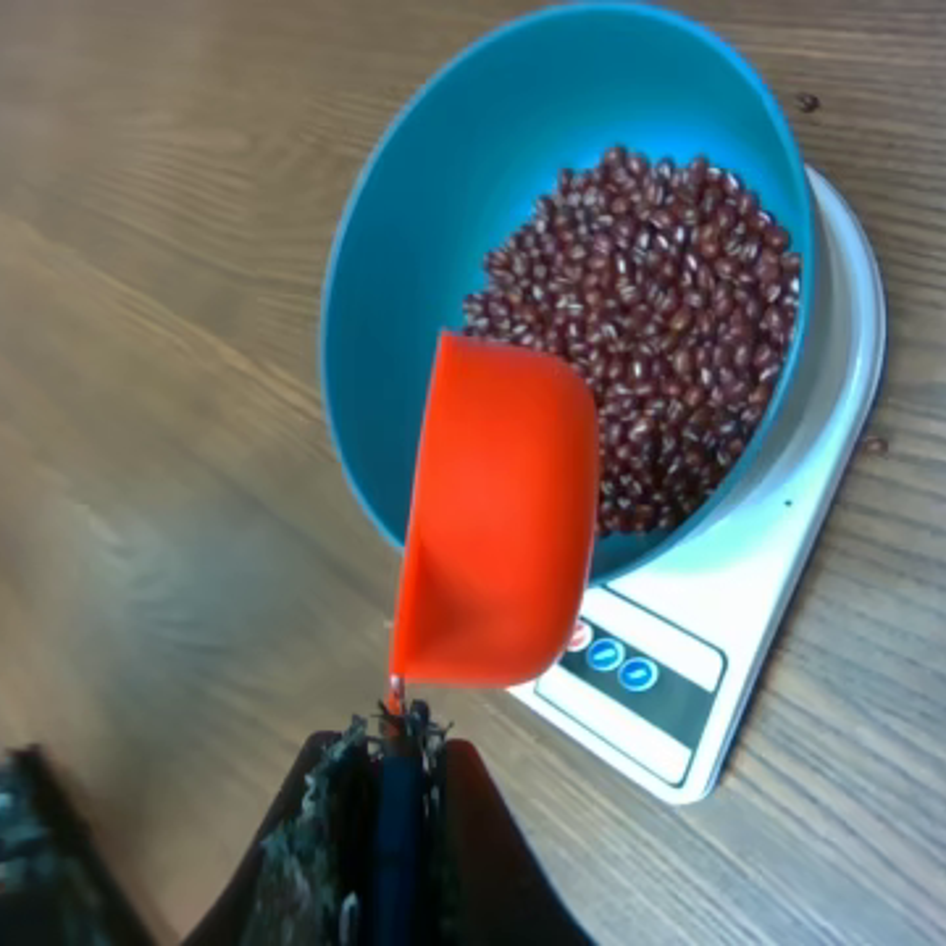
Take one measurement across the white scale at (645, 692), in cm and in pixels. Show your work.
True size ≈ 18.7 cm
Edges: (602, 758), (879, 274)
Size in pixels = sqrt((879 - 602)^2 + (758 - 274)^2) = 558 px
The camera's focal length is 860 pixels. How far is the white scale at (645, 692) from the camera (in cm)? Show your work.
Depth = focal length * true size / size in pixels = 860 * 18.7 / 558 = 28.8 cm
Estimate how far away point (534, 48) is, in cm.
25.2
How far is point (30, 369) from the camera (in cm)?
71.4
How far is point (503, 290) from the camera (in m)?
0.31
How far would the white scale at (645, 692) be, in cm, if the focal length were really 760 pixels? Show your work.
Depth = focal length * true size / size in pixels = 760 * 18.7 / 558 = 25.5 cm
